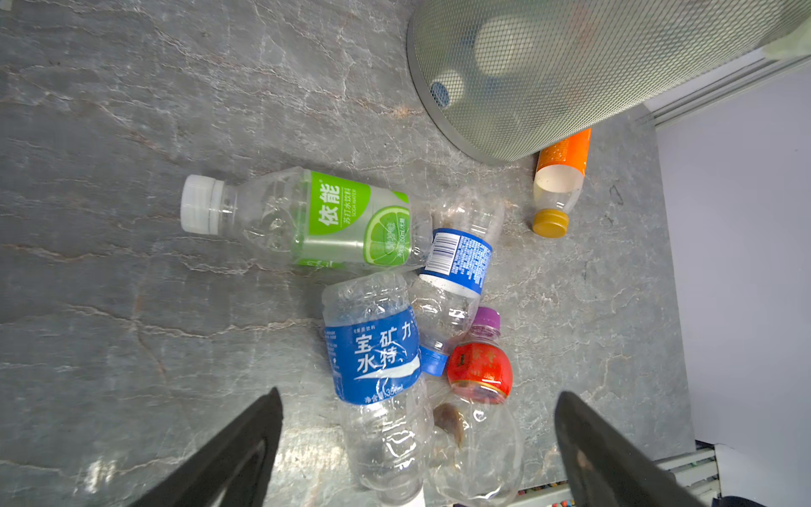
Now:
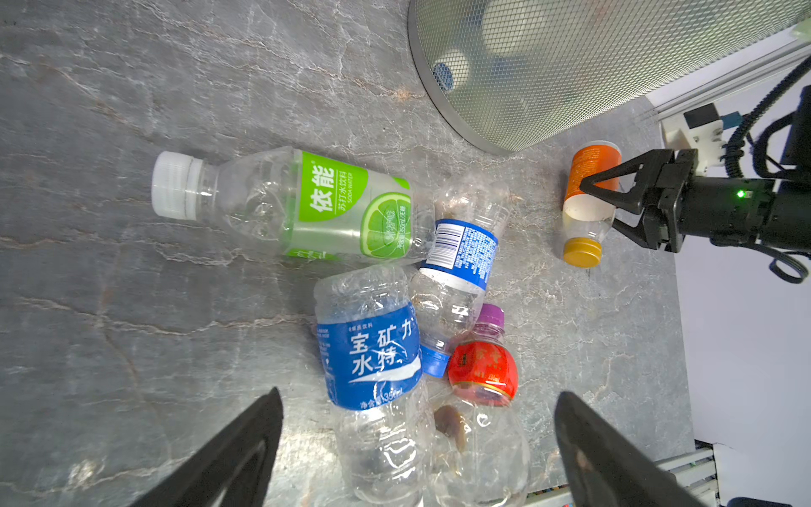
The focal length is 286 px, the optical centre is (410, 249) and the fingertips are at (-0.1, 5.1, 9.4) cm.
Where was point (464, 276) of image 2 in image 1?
[460, 281]
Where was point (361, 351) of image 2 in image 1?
[365, 351]
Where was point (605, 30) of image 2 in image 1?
[588, 50]
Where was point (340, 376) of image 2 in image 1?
[346, 373]
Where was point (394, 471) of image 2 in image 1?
[395, 460]
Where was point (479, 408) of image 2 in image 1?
[475, 405]
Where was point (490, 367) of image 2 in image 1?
[486, 366]
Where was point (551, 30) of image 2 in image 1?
[539, 50]
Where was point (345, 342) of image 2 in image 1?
[350, 342]
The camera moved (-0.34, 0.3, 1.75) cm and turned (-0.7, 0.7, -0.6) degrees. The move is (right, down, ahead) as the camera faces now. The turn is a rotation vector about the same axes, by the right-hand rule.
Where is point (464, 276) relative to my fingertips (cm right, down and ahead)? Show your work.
In image 1: (460, 281)
Lens distortion: small
Corrected for the turn = (460, 281) rotated by (0.7, -0.7, 0.6) degrees = (456, 278)
Shift in x = 456 - 464 = -8 px, too small to triangulate
Estimated depth: about 21.7 cm
Right of the camera = (x - centre x) * depth / focal length = (464 - 410) * 21.7 / 286 = 4.1 cm
Down from the camera = (y - centre y) * depth / focal length = (276 - 249) * 21.7 / 286 = 2.0 cm
From the fingertips = (right, down, depth) - fingertips = (4.1, 2.0, 21.7) - (-0.1, 5.1, 9.4) = (4.2, -3.1, 12.3) cm
Would the fingertips close on that exact spot? no
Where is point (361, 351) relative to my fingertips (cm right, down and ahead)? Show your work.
In image 1: (365, 351)
Lens distortion: small
Corrected for the turn = (365, 351) rotated by (0.7, -0.7, 0.6) degrees = (361, 347)
Shift in y = 347 - 351 = -4 px, too small to triangulate
Estimated depth: about 16.1 cm
Right of the camera: about -2.8 cm
Down from the camera: about 5.4 cm
From the fingertips = (right, down, depth) - fingertips = (-2.8, 5.4, 16.1) - (-0.1, 5.1, 9.4) = (-2.7, 0.3, 6.7) cm
Would the fingertips close on that exact spot? no
